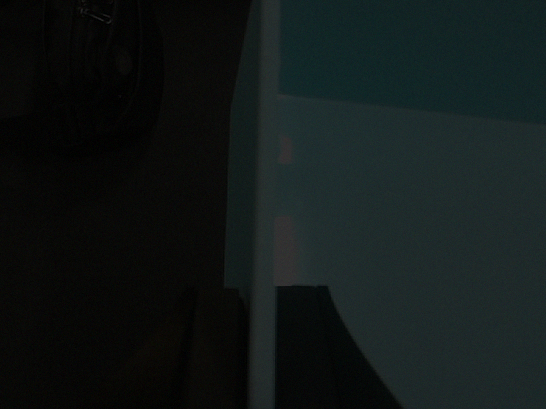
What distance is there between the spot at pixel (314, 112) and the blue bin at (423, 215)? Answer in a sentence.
The segment joining the spot at pixel (314, 112) and the blue bin at (423, 215) has a length of 6.8cm.
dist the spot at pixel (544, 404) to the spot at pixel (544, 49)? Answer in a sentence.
distance from the spot at pixel (544, 404) to the spot at pixel (544, 49) is roughly 14.8cm
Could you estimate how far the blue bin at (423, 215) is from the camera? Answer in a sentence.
The blue bin at (423, 215) is at a depth of 22.6cm.
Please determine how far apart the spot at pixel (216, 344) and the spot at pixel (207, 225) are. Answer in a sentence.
The distance separating the spot at pixel (216, 344) and the spot at pixel (207, 225) is roughly 48.6cm.
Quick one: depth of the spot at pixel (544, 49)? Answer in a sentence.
The spot at pixel (544, 49) is at a depth of 22.8cm.
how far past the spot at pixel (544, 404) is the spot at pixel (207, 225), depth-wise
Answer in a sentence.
Measured from the camera, the spot at pixel (207, 225) sits behind the spot at pixel (544, 404) by 36.2cm.
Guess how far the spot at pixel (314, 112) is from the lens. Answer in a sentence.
In this image, the depth of the spot at pixel (314, 112) is roughly 24.1cm.
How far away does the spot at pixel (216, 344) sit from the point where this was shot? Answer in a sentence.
The camera's distance to the spot at pixel (216, 344) comes out to 9.3cm.
